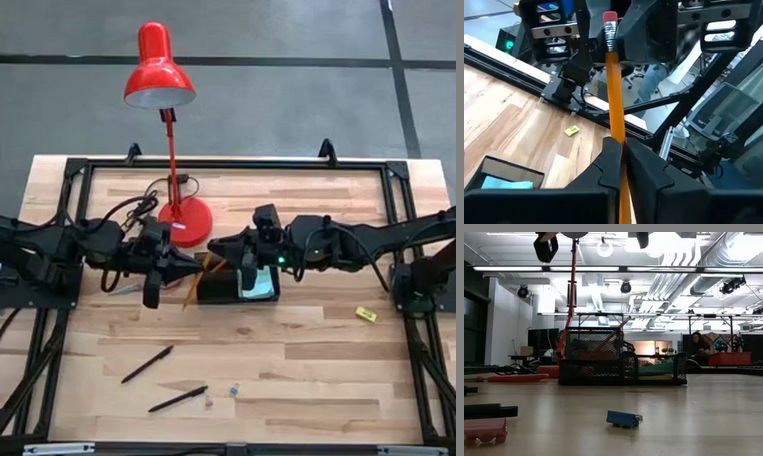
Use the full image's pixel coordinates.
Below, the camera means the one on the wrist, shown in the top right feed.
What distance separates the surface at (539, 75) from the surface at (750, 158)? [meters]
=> ~1.941 meters
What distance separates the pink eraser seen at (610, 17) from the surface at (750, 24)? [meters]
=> ~0.115 meters
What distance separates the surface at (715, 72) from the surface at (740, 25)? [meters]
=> ~0.474 meters
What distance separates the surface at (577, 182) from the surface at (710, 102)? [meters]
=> ~2.705 meters
